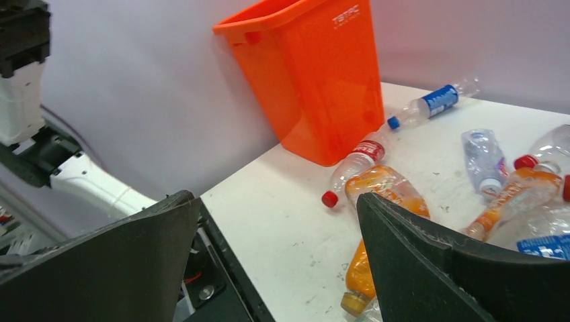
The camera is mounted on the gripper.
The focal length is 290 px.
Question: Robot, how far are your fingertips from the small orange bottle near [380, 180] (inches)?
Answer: About 16.8 inches.

